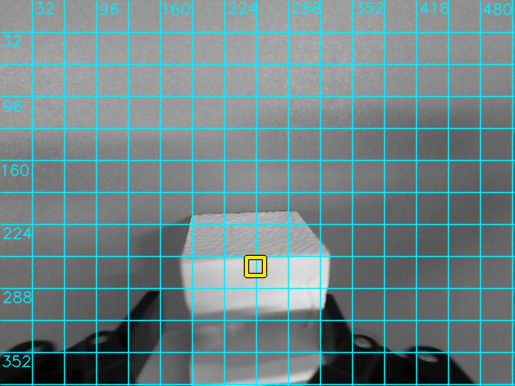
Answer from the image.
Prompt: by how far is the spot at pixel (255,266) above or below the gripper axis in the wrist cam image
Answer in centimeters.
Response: About 3.9 cm up.

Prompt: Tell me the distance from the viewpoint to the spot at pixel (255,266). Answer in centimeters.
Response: Its depth is about 12.0 cm.

